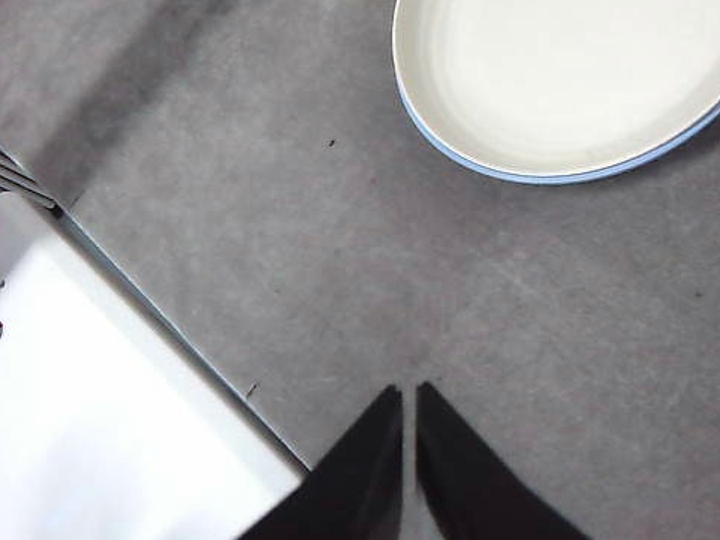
How far is the surface at <250, 199> from me, looking through this camera? In centimetres, please. A rough figure will do. Spell it out. Answer: forty-four centimetres
Out of the surface at <123, 69> and the surface at <220, 434>, which one is the farther away? Answer: the surface at <123, 69>
I want to know how far the surface at <123, 69> is from the surface at <220, 434>. In centimetres, please. A rough figure will do. Spell it out. Answer: thirty centimetres
between the surface at <228, 153> and the surface at <286, 439> which is further from camera Answer: the surface at <228, 153>
How much more distant from the viewpoint is the surface at <213, 38> than the surface at <228, 314>? In centimetres, please. A rough figure will do. Spell it out. Answer: eight centimetres
The surface at <228, 314> and the surface at <228, 153>: distance? In centimetres, please. A rough figure will do. Spell it out. Answer: eleven centimetres
